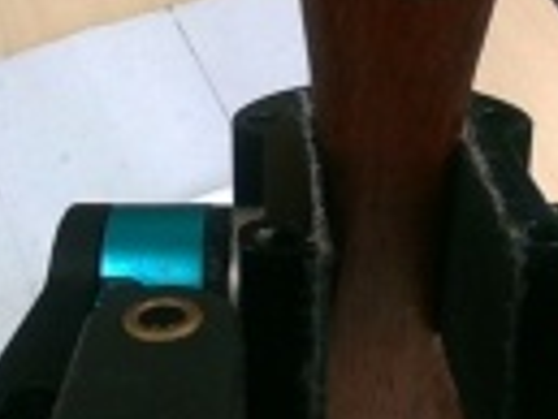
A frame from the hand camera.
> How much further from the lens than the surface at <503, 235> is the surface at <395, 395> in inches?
Looks like 1.3 in.
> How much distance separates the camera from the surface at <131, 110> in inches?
Approximately 19.9 in.
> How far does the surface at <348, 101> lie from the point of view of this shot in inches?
Depth: 3.5 in.
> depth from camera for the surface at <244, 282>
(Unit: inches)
It's 3.1 in away.
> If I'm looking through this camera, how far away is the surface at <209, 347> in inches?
The surface at <209, 347> sits about 2.6 in away.
